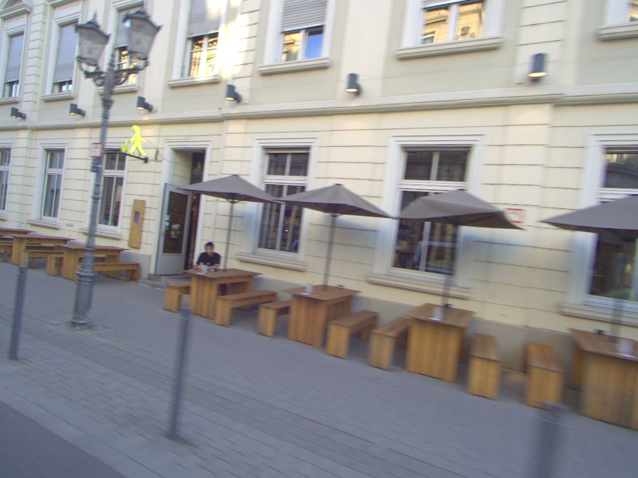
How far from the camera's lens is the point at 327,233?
7.56 metres

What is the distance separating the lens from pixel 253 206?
844 centimetres

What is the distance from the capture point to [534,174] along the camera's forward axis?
6.12 m

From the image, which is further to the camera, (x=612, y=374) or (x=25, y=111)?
(x=25, y=111)

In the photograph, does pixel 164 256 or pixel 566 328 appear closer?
pixel 566 328

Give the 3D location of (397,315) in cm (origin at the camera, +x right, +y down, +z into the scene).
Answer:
(134, 127, 682)

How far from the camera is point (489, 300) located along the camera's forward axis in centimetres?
629

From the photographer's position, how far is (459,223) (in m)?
6.25

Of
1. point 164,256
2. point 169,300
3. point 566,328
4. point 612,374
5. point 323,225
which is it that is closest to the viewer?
point 612,374

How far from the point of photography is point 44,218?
12380 millimetres

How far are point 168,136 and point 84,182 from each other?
3467 mm

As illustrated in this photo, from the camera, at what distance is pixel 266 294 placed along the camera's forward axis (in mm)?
7491

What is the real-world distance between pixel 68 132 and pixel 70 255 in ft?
16.2

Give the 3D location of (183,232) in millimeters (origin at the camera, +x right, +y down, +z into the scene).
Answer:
(-3601, -157, 10263)

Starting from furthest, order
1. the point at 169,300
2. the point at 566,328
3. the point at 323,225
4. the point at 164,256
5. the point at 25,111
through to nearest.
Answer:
the point at 25,111
the point at 164,256
the point at 323,225
the point at 169,300
the point at 566,328

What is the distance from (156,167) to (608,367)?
968 centimetres

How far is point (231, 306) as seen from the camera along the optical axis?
6.50 metres

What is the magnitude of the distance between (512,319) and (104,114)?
6.66m

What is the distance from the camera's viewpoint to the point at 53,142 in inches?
475

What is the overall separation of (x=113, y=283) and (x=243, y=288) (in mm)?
3656

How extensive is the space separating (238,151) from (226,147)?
15.7 inches

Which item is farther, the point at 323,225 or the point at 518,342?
the point at 323,225

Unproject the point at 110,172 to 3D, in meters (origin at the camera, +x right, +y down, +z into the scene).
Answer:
(-6.00, -1.85, 11.03)
